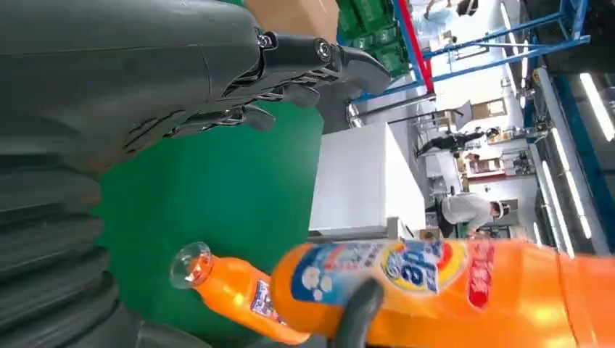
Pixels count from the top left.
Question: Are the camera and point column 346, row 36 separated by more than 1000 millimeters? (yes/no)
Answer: yes

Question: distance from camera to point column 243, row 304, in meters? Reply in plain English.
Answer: The range from the camera to point column 243, row 304 is 0.416 meters.

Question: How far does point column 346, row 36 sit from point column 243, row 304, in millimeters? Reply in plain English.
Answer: The vector from point column 243, row 304 to point column 346, row 36 has a length of 2273 millimeters.

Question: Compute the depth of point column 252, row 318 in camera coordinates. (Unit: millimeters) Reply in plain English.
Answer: Along the camera's viewing axis, point column 252, row 318 is 422 millimeters out.

